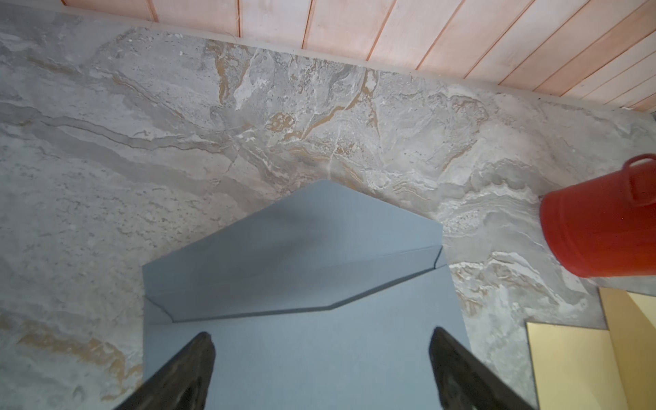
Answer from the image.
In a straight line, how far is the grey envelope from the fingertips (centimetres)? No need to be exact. 6
